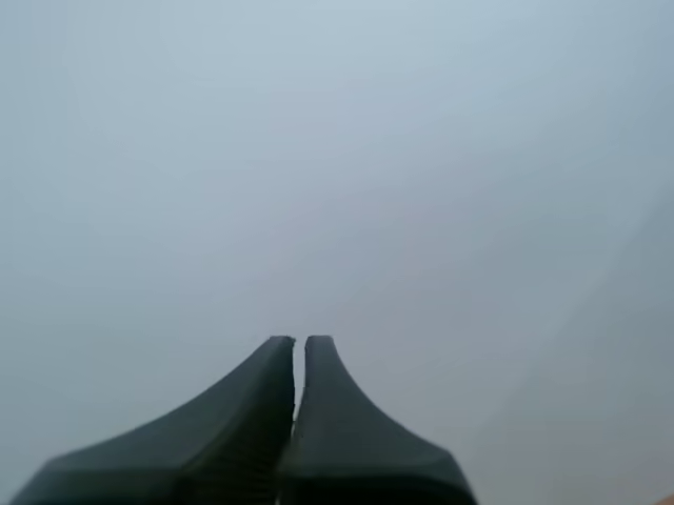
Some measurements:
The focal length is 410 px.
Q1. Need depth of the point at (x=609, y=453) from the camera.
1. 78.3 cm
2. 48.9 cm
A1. 2

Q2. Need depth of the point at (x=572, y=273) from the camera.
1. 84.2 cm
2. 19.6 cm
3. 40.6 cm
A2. 3

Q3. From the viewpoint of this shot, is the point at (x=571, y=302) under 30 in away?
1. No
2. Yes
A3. 2

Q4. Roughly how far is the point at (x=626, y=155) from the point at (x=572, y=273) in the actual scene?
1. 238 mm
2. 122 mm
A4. 2

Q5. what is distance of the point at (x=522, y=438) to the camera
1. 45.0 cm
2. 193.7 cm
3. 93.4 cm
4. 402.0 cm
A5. 1

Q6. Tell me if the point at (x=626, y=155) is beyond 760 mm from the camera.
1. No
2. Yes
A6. 1

